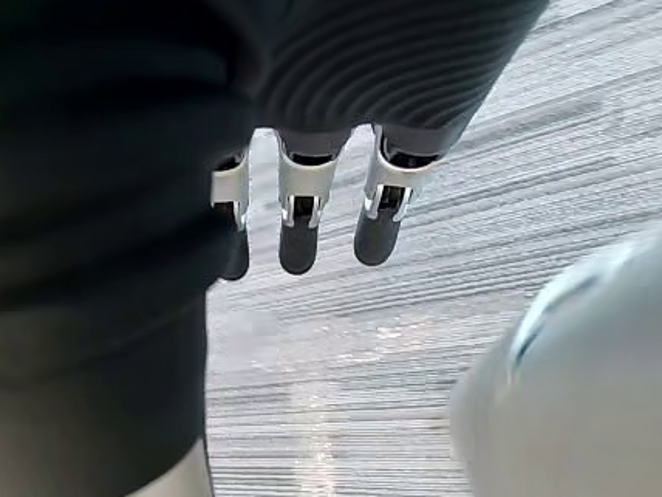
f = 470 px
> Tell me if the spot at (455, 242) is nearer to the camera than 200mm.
nope
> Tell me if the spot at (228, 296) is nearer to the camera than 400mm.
nope
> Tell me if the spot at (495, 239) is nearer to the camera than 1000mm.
yep
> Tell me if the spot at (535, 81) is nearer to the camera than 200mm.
nope
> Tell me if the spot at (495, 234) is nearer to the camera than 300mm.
nope
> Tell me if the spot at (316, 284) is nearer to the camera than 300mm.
nope
